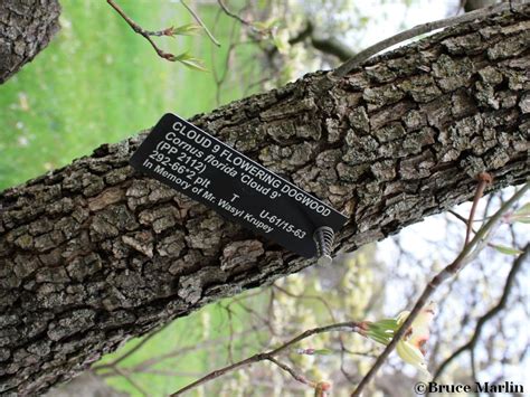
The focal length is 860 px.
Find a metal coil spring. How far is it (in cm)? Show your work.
Pixel: (323, 244)
Edges: (323, 226), (324, 264)
Size in the image = sqrt((324 - 323)^2 + (264 - 226)^2) = 38 px
Physical size ≈ 1.7 cm
Depth = focal length * physical size / size in the image = 860 * 1.7 / 38 = 38.5 cm
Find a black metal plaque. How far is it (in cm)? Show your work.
Pixel: (233, 185)
Edges: (145, 140), (338, 229)
Size in the image = sqrt((338 - 145)^2 + (229 - 140)^2) = 213 px
Physical size ≈ 9.3 cm
Depth = focal length * physical size / size in the image = 860 * 9.3 / 213 = 37.5 cm
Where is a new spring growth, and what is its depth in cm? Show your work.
Pixel: (409, 338)
Edges: (361, 323), (426, 341)
Size in the image = sqrt((426 - 361)^2 + (341 - 323)^2) = 67 px
Physical size ≈ 2.8 cm
Depth = focal length * physical size / size in the image = 860 * 2.8 / 67 = 35.9 cm
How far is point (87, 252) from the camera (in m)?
0.388
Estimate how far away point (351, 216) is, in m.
0.387
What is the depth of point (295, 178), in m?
0.382
